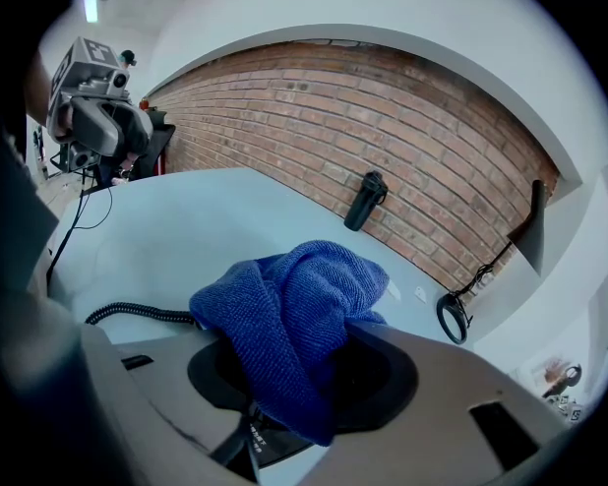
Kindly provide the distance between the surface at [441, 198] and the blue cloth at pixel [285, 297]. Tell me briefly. They're about 57.6 cm apart.
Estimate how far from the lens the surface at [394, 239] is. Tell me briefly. The depth is 51.4 cm.
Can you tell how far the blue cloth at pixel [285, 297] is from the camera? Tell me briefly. I'd say 9.8 cm.
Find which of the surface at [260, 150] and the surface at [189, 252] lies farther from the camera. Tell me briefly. Farther: the surface at [260, 150]
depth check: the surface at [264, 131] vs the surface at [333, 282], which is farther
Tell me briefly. The surface at [264, 131] is the farther one.
